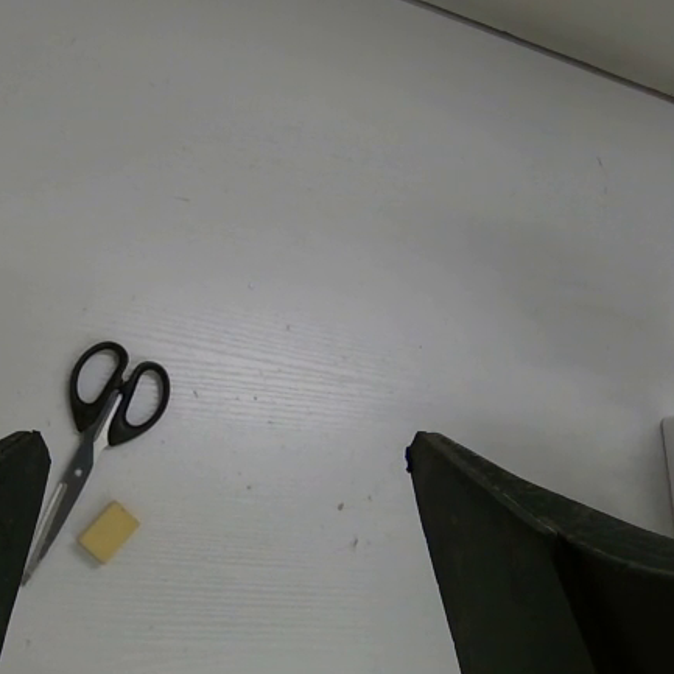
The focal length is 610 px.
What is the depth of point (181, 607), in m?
0.382
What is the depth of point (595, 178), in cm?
62.2
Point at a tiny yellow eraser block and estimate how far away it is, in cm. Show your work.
Location: (114, 525)
Edges: (91, 552), (127, 511)
Apparent size = √((127 − 91)² + (552 − 511)²) = 55 px
Real size ≈ 3.2 cm
Depth = focal length × real size / apparent size = 610 × 3.2 / 55 = 35.5 cm
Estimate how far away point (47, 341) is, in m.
0.394
